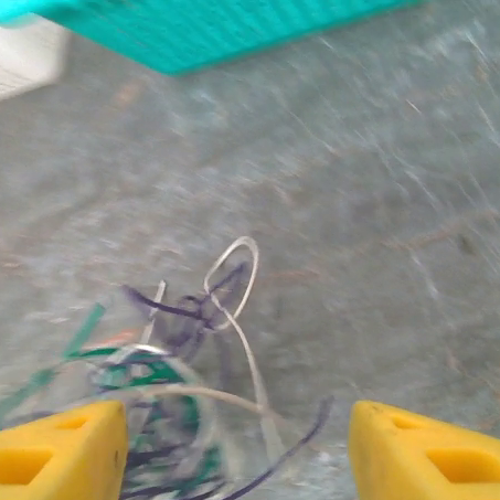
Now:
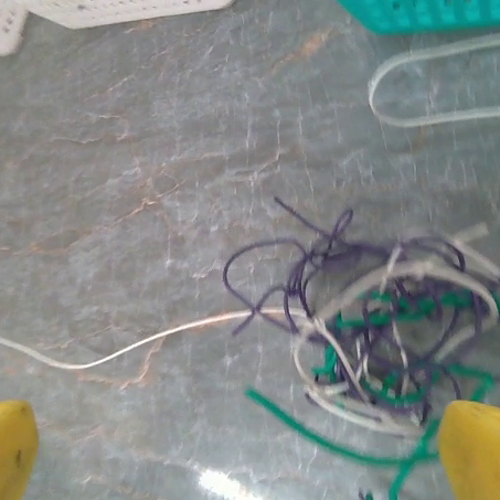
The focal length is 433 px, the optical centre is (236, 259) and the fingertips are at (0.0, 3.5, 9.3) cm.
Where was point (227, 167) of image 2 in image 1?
[70, 214]
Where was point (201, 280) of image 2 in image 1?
[65, 323]
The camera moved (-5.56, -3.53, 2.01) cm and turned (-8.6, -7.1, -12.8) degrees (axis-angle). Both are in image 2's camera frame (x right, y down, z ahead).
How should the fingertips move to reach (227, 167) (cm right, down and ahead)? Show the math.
Same point in image 1: (70, 214)
Lens distortion: small
With the camera's turn undone = (70, 214) rotated by (8.6, 7.1, 12.8) degrees = (145, 120)
Parallax in x = 145 - 227 = -82 px
Pixels from centre = 145 - 236 = -91 px
Depth = (focal length × move right - pixels from centre × move ahead) / parallax = (433 × (-5.56) - (-91) × 2.01) / (-82) = (-2407.48 - (-182.91)) / (-82) = -2224.57 / (-82) = 27.1 cm
Right of the camera = (x - centre x) × depth / focal length = (227 - 236) × 27.1 / 433 = -0.6 cm
Down from the camera = (y - centre y) × depth / focal length = (167 - 259) × 27.1 / 433 = -5.8 cm
Offset = (right, down, depth) - fingertips = (-0.6, -5.8, 27.1) - (0.0, 3.5, 9.3) = (-0.6, -9.3, 17.8) cm
Between the fingers? no
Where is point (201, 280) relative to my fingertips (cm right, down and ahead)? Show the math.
Same point in image 1: (65, 323)
Lens distortion: small
With the camera's turn undone = (65, 323) rotated by (8.6, 7.1, 12.8) degrees = (122, 225)
Parallax in x = 122 - 201 = -79 px
Pixels from centre = 122 - 236 = -114 px
Depth = (focal length × move right - pixels from centre × move ahead) / parallax = (433 × (-5.56) - (-114) × 2.01) / (-79) = (-2407.48 - (-229.14)) / (-79) = -2178.34 / (-79) = 27.6 cm
Right of the camera = (x - centre x) × depth / focal length = (201 - 236) × 27.6 / 433 = -2.2 cm
Down from the camera = (y - centre y) × depth / focal length = (280 - 259) × 27.6 / 433 = 1.3 cm
Offset = (right, down, depth) - fingertips = (-2.2, 1.3, 27.6) - (0.0, 3.5, 9.3) = (-2.2, -2.2, 18.3) cm
Between the fingers? no
